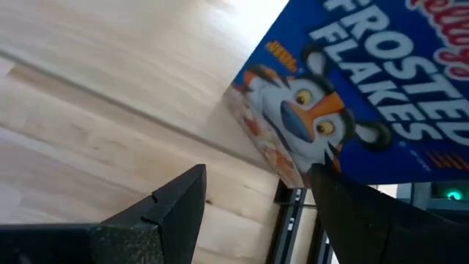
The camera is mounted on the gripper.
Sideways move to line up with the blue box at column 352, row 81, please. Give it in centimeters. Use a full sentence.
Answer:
The left/right displacement of the blue box at column 352, row 81 relative to the tool tip is 2.4 centimeters right.
